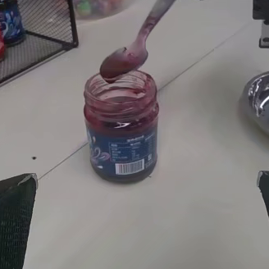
Operator: What's the jam at 122,124's width? Give it in millimeters. Just the number.
Robot: 54
Operator: Along its longest axis, how long is the jam at 122,124? Give it in millimeters. Just the number.
Robot: 84
